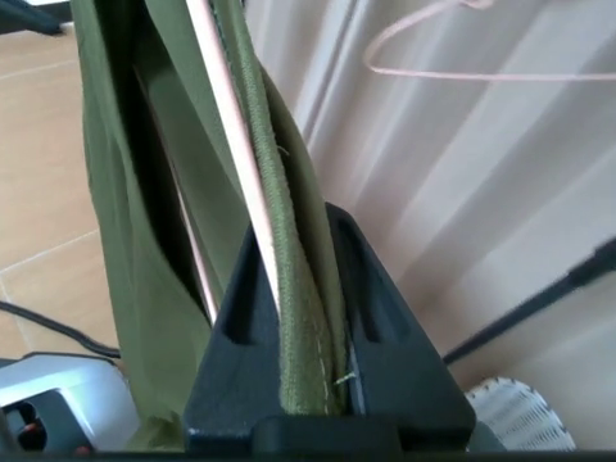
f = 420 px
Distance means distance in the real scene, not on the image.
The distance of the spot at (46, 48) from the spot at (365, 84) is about 140 cm.
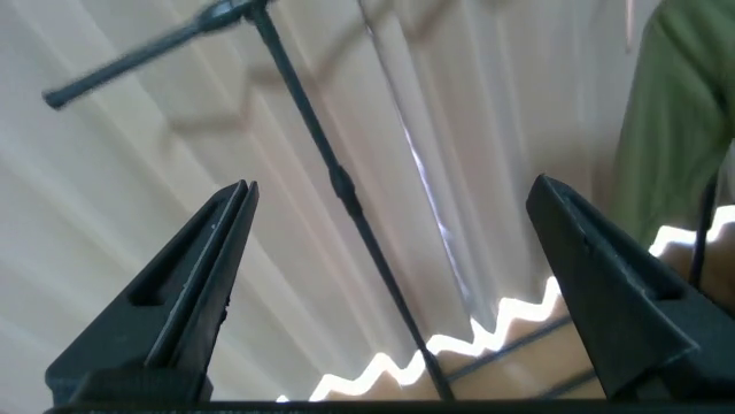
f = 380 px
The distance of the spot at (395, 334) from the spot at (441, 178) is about 52 cm.
